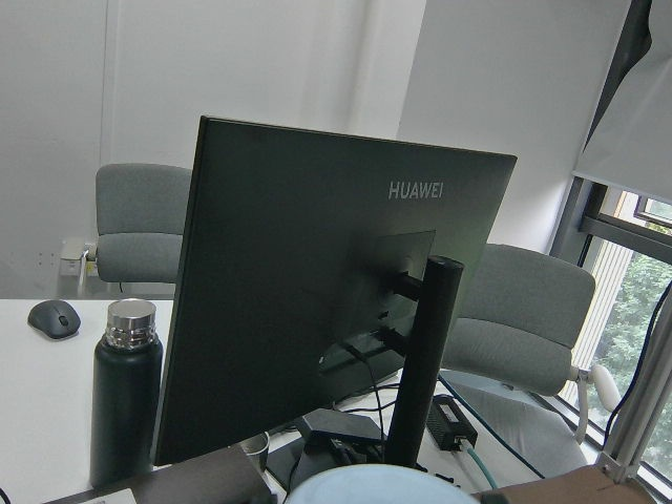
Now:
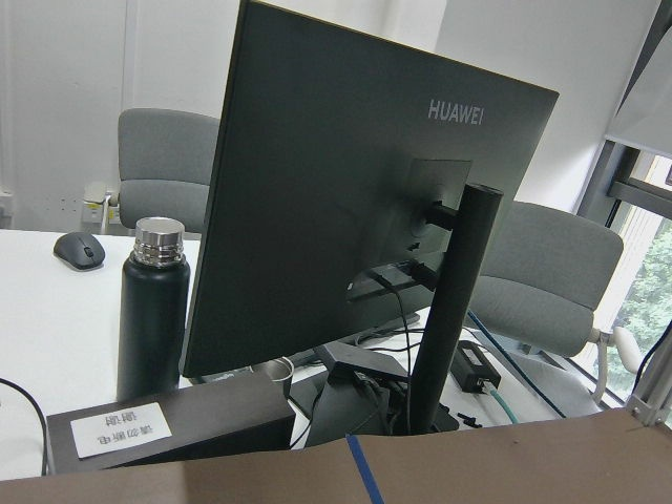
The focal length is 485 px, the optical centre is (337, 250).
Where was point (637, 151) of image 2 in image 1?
[605, 187]
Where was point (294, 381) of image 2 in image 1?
[271, 450]
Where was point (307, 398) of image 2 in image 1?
[283, 468]
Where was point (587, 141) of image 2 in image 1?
[556, 178]
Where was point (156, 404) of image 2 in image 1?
[129, 490]
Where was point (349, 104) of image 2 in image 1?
[309, 196]
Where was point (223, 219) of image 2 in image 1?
[189, 315]
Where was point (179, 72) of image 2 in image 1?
[156, 125]
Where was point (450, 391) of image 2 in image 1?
[429, 450]
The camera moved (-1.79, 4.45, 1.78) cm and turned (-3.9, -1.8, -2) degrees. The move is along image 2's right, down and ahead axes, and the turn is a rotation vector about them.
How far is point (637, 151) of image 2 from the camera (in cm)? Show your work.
Same point in image 1: (605, 187)
Lens distortion: small
Without the rotation = (605, 187) rotated by (3.9, 1.8, 2) degrees = (631, 162)
Shift in y = 162 - 151 = 11 px
Pixels from centre = 162 - 250 = -88 px
Depth = (focal length × move down - pixels from centre × move ahead) / shift = (485 × 4.45 - (-88) × 1.78) / 11 = (2158.25 - (-156.64)) / 11 = 2314.89 / 11 = 210.4 cm
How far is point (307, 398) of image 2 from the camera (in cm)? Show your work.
Same point in image 1: (283, 468)
Lens distortion: small
Without the rotation = (283, 468) rotated by (3.9, 1.8, 2) degrees = (293, 427)
Shift in y = 427 - 398 = 29 px
Pixels from centre = 427 - 250 = 177 px
Depth = (focal length × move down - pixels from centre × move ahead) / shift = (485 × 4.45 - 177 × 1.78) / 29 = (2158.25 - 315.06) / 29 = 1843.19 / 29 = 63.6 cm
